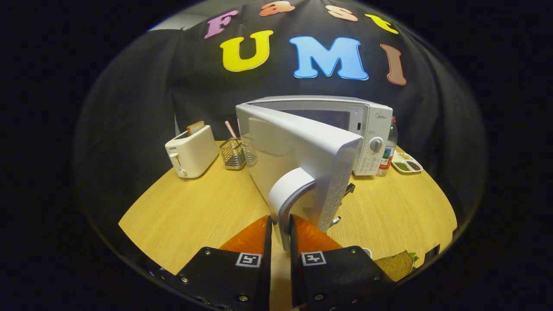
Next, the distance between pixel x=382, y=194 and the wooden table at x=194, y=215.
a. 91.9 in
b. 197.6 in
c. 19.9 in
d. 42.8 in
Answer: c.
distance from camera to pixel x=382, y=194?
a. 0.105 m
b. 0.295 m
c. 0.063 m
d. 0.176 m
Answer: b.
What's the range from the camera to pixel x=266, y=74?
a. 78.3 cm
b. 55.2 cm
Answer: b.
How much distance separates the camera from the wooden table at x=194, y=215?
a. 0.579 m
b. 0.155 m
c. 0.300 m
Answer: c.
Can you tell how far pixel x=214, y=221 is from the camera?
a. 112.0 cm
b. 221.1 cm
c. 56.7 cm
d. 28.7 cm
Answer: d.
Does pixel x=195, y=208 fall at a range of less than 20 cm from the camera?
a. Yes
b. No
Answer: b.
